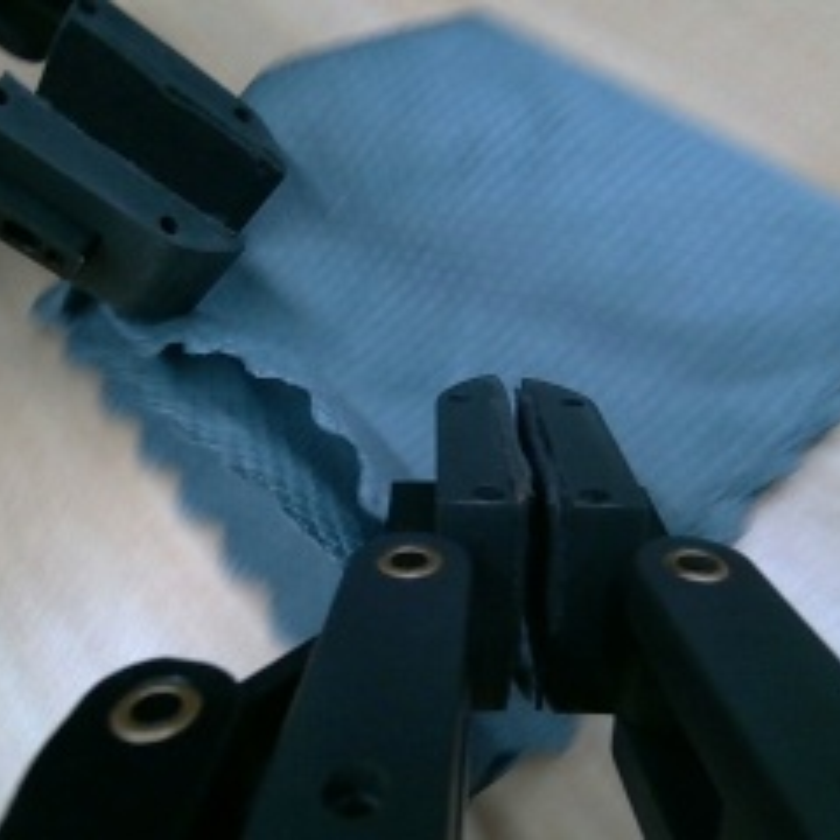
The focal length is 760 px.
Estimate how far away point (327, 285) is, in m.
0.134
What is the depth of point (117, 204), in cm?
11.0
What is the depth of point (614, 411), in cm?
11.6
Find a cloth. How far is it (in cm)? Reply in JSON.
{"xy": [582, 243], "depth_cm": 12.7}
